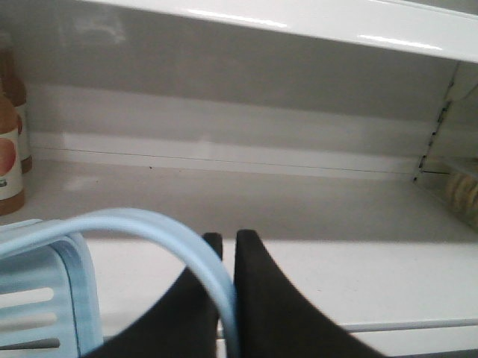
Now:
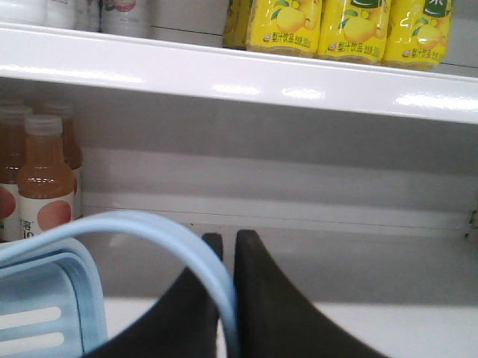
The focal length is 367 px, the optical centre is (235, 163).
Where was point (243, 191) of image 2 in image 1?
[204, 134]
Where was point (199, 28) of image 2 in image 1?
out of view
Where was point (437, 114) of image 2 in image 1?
[405, 46]
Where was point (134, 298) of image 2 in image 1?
[89, 239]
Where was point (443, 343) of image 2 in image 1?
[388, 275]
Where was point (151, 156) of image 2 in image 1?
[106, 94]
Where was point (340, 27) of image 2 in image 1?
out of view
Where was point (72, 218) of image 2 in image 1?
[17, 159]
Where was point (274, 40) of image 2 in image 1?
out of view
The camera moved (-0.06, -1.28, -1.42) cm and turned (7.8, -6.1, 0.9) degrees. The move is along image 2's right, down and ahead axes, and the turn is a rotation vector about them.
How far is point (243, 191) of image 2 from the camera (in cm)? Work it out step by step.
In image 1: (204, 134)
Lens distortion: small
Corrected for the turn = (204, 134) rotated by (-7.8, 6.1, -0.9) degrees = (243, 184)
Disparity in y = 184 - 191 = -7 px, too small to triangulate
Depth by eye ≈ 66.2 cm
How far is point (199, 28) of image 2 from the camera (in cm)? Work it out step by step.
In image 1: out of view, so can't triangulate
Depth by eye ≈ 57.3 cm
